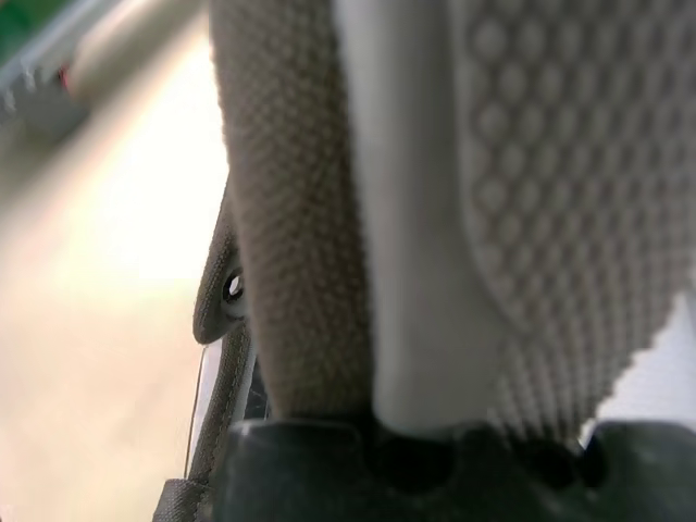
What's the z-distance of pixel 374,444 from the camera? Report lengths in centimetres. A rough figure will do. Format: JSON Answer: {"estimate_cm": 6}
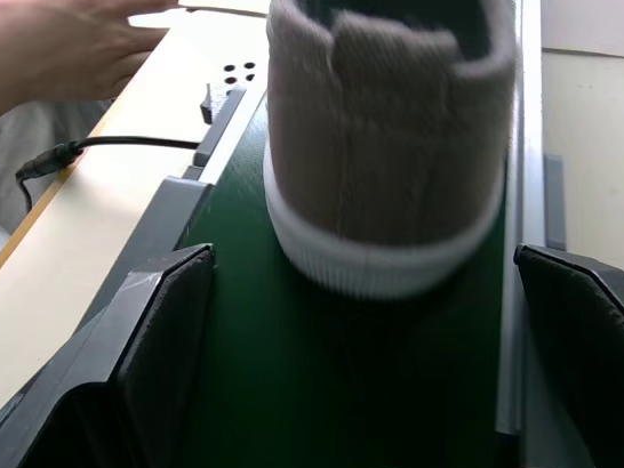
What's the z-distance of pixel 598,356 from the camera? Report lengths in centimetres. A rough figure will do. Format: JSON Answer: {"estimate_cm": 7}
